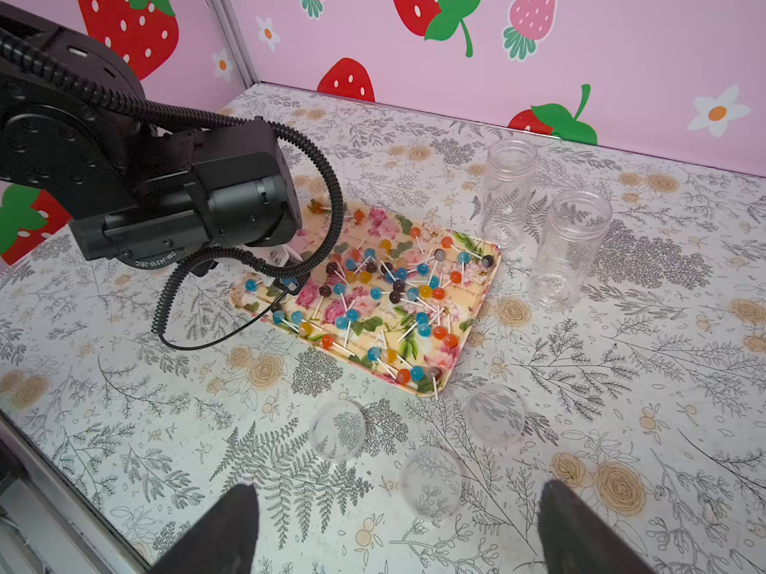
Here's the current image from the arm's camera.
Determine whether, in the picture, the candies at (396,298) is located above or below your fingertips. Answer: above
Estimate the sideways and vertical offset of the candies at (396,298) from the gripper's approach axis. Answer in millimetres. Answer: left: 2 millimetres; down: 95 millimetres
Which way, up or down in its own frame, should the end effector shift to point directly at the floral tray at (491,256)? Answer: down
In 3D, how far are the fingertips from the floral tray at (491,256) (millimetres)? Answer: about 381 millimetres
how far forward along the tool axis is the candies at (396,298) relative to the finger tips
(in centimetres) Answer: about 31.9 centimetres
